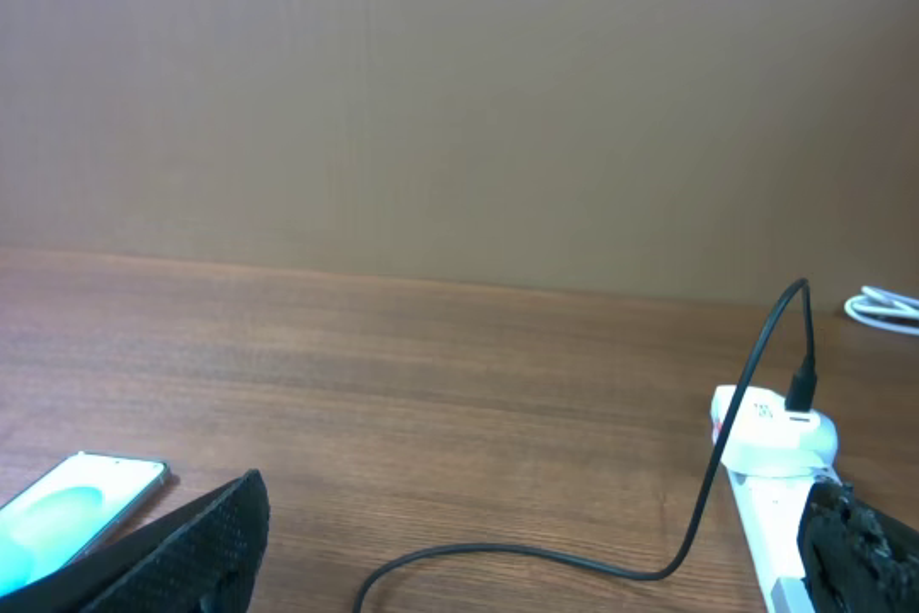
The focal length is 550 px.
**Question:** Which direction, left or right, aligns the end effector with the phone near 74,504? Tell me briefly.
**Answer:** Left!

**Question:** Report the depth value at the phone near 74,504. Round it. Answer in a sentence.
**Answer:** Its depth is about 12 inches.

